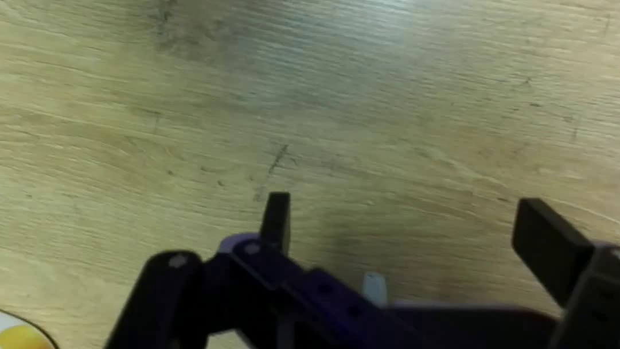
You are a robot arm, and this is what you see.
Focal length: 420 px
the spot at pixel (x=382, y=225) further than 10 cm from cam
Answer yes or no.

Yes.

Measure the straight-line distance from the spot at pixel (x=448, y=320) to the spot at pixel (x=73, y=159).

28.4 cm.

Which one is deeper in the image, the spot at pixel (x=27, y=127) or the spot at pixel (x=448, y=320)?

The spot at pixel (x=27, y=127).

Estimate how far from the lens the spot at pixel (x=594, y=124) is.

25.1 cm.

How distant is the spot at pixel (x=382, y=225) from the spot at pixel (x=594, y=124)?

14.0 cm.

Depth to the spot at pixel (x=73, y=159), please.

29.4 cm.

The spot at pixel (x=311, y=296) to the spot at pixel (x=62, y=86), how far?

27.5 cm.

